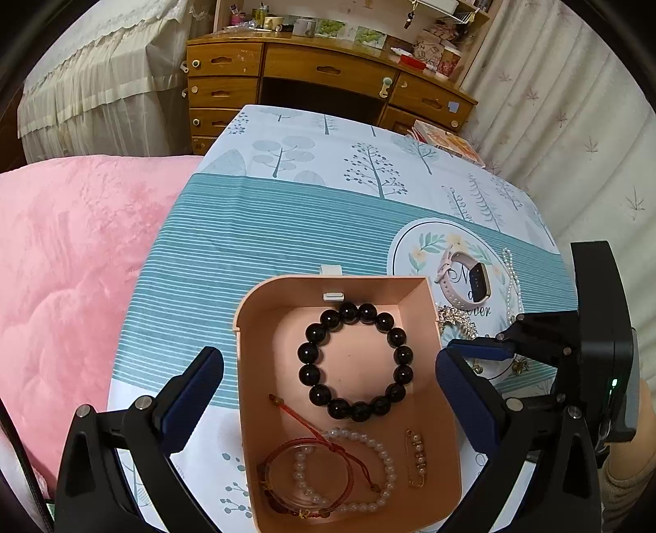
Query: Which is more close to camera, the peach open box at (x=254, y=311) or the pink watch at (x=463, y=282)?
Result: the peach open box
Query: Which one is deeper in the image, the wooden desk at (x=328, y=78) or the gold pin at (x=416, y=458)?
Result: the wooden desk
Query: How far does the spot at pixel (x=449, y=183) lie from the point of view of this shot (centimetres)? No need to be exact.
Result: 35 cm
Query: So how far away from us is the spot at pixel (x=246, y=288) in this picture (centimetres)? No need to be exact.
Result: 20 cm
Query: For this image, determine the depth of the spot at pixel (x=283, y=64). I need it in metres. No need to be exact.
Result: 0.67 m
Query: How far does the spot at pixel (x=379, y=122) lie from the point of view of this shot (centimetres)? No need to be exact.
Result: 87 cm
